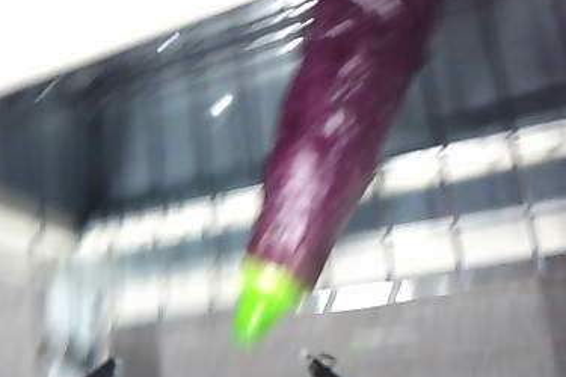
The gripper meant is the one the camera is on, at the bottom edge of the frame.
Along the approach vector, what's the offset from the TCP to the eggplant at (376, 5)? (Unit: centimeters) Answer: Looks like 10.4cm.
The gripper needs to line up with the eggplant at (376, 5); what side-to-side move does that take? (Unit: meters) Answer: That's 0.049m right.
